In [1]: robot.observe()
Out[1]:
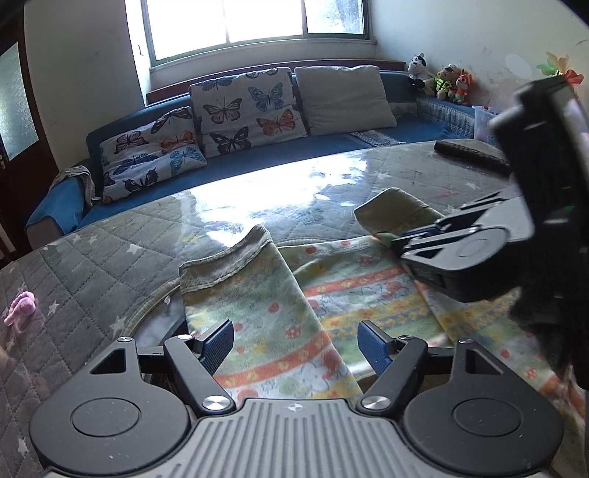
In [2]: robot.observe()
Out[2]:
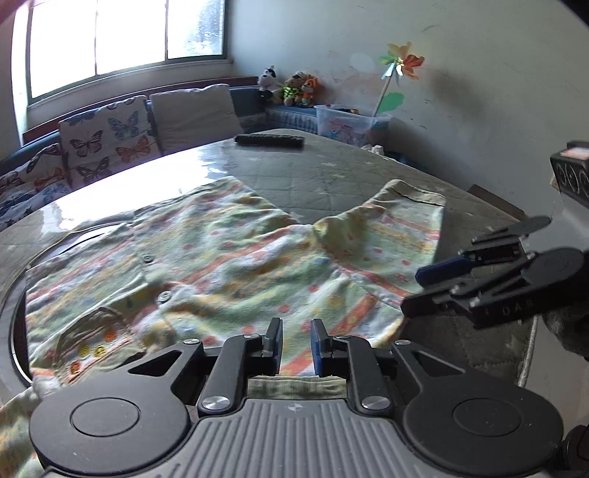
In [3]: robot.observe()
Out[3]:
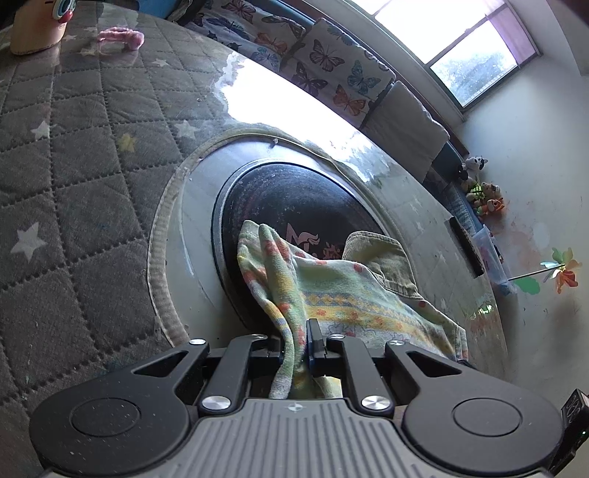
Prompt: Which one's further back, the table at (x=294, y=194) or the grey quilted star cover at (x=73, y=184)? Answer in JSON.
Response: {"answer": "table"}

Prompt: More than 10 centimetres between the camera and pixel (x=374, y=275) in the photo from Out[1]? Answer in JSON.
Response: {"answer": true}

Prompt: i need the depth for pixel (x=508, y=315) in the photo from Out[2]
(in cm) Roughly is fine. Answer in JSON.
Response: {"answer_cm": 12}

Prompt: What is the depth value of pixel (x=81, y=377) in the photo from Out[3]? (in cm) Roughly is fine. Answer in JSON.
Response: {"answer_cm": 9}

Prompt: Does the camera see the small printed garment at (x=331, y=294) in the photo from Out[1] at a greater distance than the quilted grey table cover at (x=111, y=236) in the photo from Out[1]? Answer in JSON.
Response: {"answer": false}

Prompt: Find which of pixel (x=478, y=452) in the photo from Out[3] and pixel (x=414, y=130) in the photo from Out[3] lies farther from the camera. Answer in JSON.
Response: {"answer": "pixel (x=414, y=130) in the photo from Out[3]"}

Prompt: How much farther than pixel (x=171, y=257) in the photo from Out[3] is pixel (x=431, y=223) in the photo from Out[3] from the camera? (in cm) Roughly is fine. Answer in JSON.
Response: {"answer_cm": 34}

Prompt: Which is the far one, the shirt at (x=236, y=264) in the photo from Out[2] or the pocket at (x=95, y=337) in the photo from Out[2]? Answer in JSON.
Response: {"answer": "shirt"}

